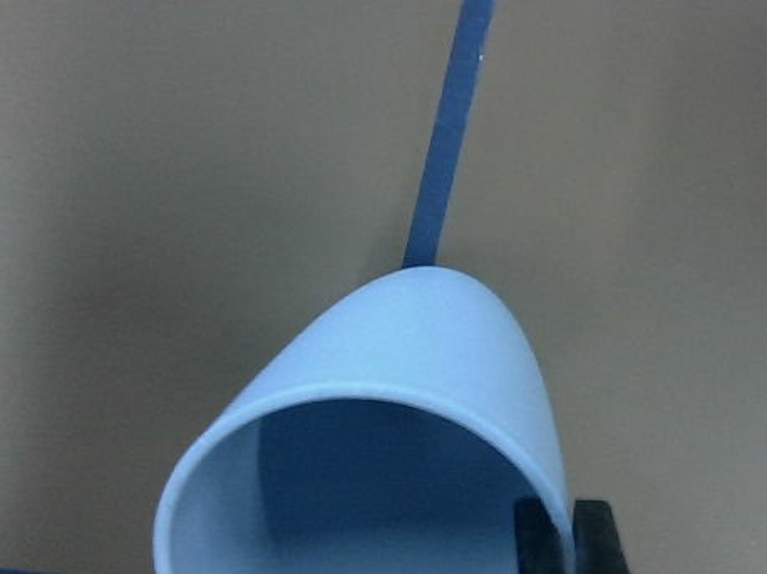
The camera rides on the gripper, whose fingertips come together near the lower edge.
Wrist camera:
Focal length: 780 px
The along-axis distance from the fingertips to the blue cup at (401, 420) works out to 8.1 cm.
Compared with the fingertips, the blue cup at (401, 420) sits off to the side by 4.4 cm left.
